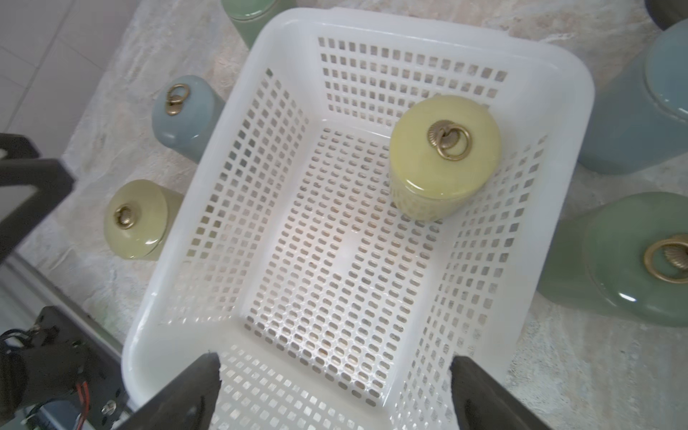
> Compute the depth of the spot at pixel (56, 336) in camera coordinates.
35.6 cm.
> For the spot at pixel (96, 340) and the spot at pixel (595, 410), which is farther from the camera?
The spot at pixel (96, 340).
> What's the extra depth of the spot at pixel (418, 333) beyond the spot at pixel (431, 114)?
5.5 cm.
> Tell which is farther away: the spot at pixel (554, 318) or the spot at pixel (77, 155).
The spot at pixel (77, 155).
